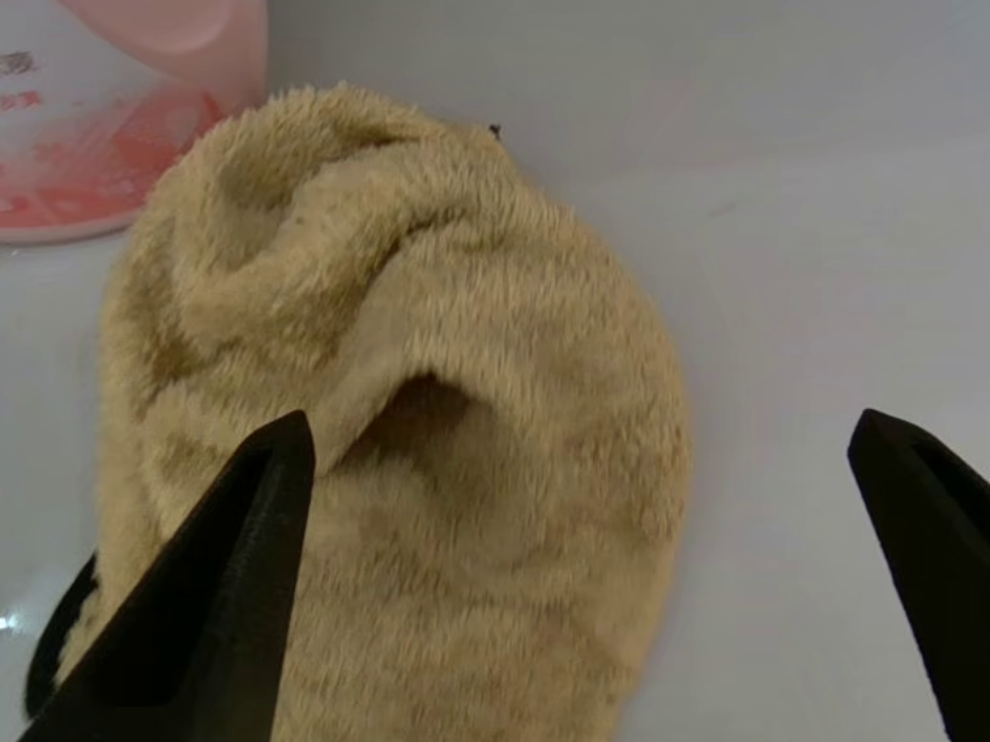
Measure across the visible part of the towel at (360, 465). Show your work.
Physical size ≈ 12.2 cm
Endpoints: (103, 380), (670, 568)
Size in pixels = √((670 - 103)² + (568 - 380)²) = 597 px
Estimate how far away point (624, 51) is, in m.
0.23
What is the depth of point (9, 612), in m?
0.19
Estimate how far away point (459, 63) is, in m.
0.22
